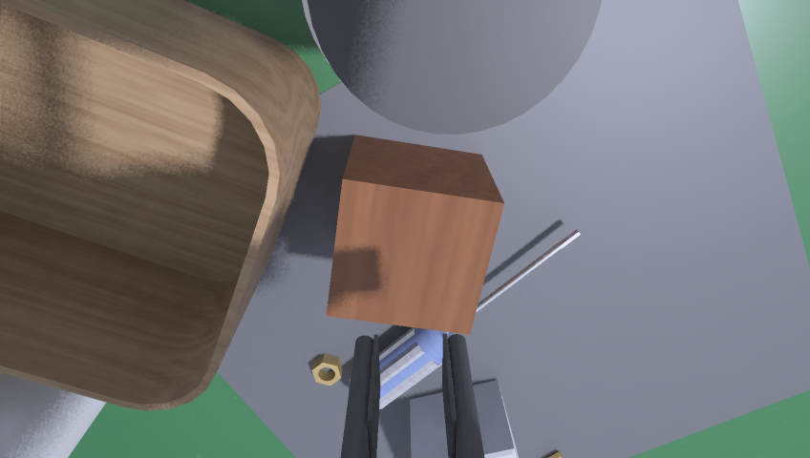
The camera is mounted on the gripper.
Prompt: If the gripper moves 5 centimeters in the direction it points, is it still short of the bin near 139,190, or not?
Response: Yes.

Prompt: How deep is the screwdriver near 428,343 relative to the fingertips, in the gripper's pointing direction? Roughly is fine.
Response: About 8 centimeters.

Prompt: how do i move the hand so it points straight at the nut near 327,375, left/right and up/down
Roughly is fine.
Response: Left by 4 centimeters / down by 9 centimeters.

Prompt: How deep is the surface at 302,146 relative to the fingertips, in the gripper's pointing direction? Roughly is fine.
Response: About 6 centimeters.

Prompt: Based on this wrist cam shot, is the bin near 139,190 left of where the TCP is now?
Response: Yes.

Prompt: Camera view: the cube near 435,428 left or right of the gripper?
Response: Right.

